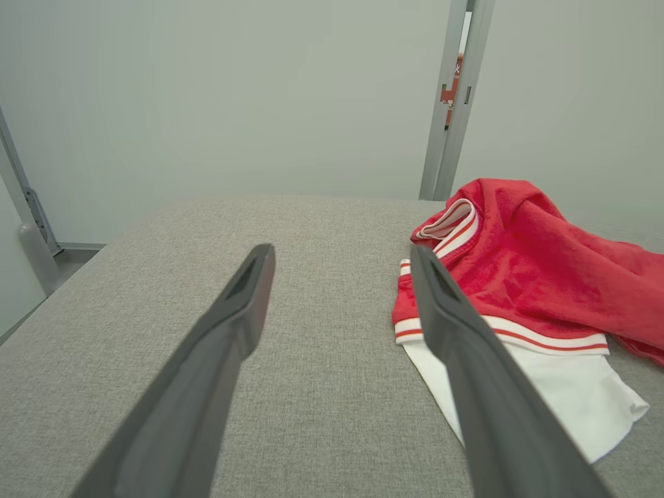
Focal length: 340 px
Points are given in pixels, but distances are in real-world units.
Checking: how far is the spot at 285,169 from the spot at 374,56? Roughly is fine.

31 cm

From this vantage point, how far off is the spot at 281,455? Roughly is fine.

20 cm

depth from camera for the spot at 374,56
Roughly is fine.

66 cm

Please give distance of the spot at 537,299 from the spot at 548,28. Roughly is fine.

64 cm

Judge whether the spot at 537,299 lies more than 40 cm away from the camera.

No

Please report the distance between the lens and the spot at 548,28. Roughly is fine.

63 cm

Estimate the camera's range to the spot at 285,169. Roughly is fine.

79 cm

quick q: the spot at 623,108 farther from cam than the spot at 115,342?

Yes

